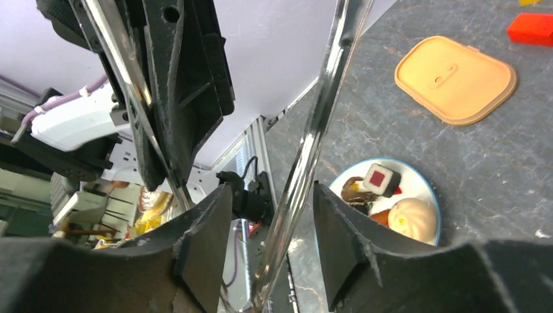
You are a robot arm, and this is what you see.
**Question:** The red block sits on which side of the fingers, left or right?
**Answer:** Right.

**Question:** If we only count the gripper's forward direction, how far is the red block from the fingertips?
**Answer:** Approx. 26.2 centimeters.

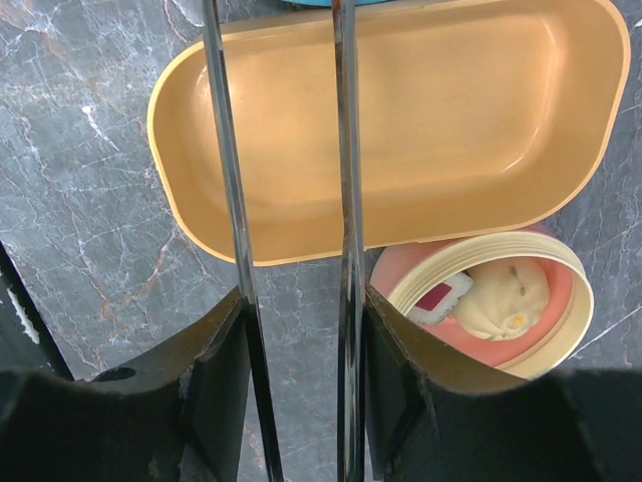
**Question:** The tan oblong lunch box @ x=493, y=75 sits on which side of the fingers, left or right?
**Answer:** Right.

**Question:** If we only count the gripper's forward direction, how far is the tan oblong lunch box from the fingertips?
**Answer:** Approx. 10.8 centimeters.

